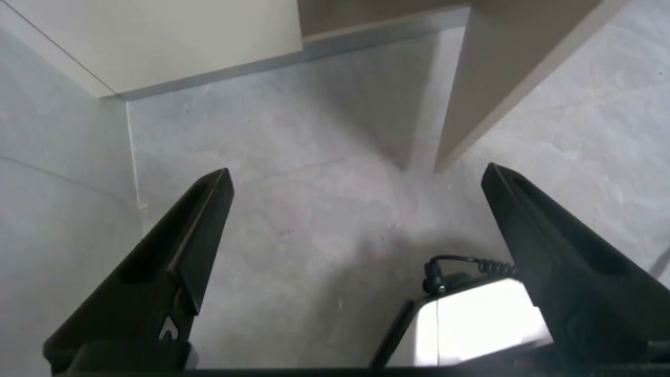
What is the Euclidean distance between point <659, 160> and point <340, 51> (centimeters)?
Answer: Somewhere around 77.2 centimeters.
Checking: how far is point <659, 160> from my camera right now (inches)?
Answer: Maybe 29.9 inches.
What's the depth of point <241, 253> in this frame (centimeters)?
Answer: 70.3 centimeters from the camera.
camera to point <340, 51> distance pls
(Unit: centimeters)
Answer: Close to 81.9 centimeters.
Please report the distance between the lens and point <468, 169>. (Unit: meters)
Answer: Close to 0.748 meters.
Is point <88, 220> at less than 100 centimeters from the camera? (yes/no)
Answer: yes
